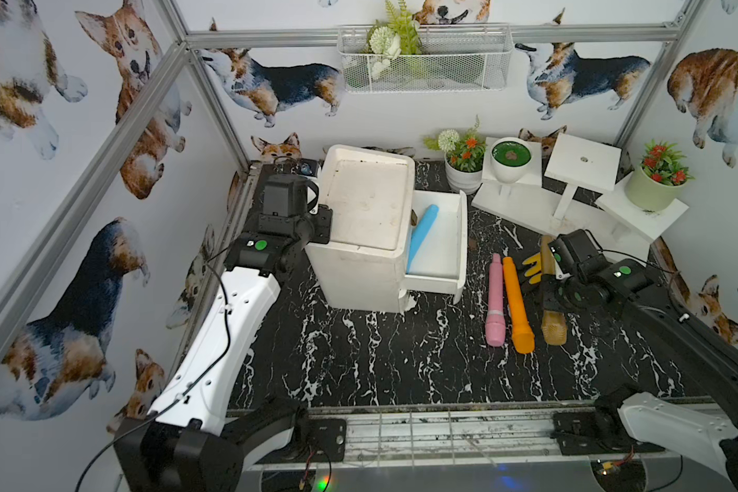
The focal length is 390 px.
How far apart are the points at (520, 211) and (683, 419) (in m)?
0.621
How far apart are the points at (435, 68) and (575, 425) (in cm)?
79.1
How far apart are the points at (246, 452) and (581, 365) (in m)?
0.670
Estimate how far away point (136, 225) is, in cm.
76.8
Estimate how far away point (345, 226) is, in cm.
79.1
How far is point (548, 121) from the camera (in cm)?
117.3
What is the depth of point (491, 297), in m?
0.918
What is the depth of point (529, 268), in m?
0.983
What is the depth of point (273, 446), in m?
0.596
